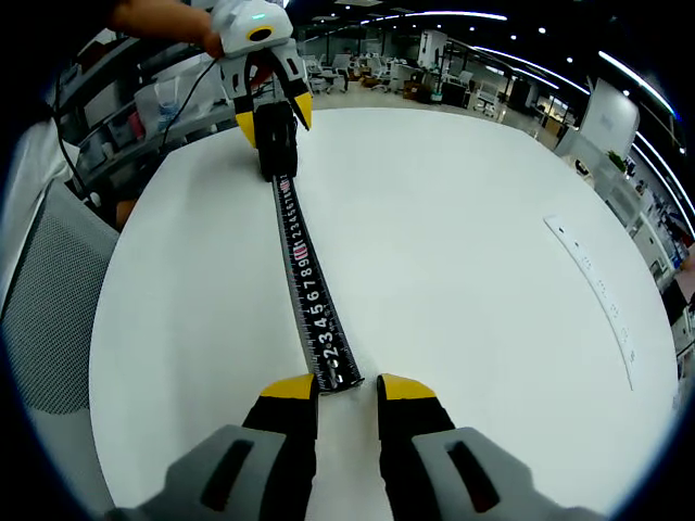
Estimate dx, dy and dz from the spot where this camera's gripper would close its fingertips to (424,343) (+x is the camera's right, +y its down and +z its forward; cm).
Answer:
(4.5, -1.1, 2.0)

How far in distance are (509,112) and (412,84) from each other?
284.8cm

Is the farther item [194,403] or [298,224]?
[298,224]

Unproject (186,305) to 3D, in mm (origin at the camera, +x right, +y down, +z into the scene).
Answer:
(-135, 31, 151)

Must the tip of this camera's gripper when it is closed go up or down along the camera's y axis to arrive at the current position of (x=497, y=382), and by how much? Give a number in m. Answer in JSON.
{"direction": "down", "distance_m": 0.020}

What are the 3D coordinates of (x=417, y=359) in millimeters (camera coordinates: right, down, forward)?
(43, 60, 138)

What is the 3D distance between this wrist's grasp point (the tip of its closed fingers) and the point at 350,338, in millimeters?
27

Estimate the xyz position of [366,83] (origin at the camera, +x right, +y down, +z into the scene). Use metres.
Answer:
(0.323, -4.183, 3.954)

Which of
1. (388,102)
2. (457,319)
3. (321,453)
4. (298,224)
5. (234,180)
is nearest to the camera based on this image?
(321,453)

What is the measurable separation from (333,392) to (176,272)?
0.174m

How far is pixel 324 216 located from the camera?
0.698 feet

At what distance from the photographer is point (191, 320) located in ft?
0.472

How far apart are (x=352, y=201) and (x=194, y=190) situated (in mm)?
215

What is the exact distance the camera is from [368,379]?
0.131 m

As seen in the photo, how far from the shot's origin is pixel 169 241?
190mm

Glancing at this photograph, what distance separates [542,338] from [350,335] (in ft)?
0.556

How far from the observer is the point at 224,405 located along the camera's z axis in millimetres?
112

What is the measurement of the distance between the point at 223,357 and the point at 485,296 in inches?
8.12

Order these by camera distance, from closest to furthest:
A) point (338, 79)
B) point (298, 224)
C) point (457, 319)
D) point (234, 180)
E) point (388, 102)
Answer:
point (457, 319) → point (298, 224) → point (234, 180) → point (388, 102) → point (338, 79)

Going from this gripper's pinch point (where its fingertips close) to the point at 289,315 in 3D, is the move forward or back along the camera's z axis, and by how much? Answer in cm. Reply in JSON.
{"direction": "forward", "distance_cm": 2.8}

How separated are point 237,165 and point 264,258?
0.192 metres

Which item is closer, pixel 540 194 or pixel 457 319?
pixel 457 319

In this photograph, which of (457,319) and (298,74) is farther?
(298,74)

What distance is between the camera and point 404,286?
172mm

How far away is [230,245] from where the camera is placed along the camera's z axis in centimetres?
18.8

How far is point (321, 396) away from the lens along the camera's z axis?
0.402 feet

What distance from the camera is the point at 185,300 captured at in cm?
15.3
